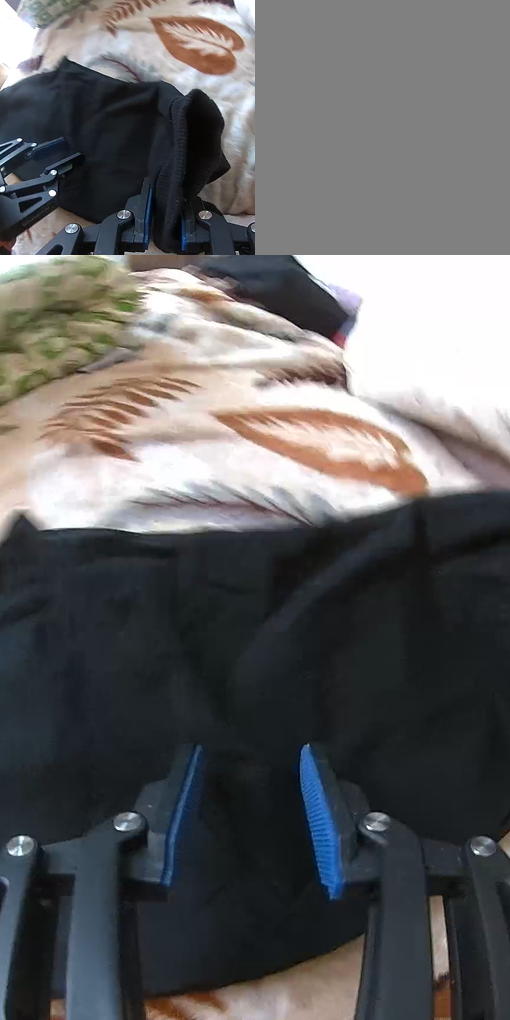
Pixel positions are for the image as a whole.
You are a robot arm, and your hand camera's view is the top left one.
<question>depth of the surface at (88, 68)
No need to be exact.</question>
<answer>26 centimetres</answer>
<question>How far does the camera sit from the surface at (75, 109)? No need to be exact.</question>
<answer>24 centimetres</answer>
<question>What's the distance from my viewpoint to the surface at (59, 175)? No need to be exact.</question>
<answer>17 centimetres</answer>
